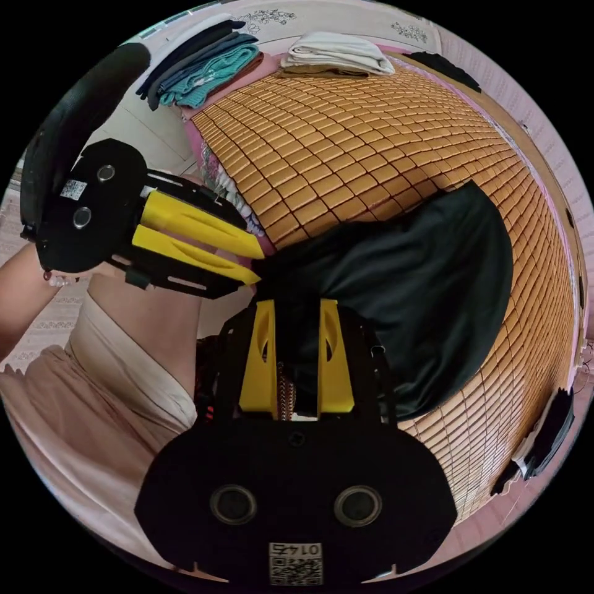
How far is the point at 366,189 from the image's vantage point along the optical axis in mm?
144

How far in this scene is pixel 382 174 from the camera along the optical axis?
13.7 cm

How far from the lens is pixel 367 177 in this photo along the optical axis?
0.141m
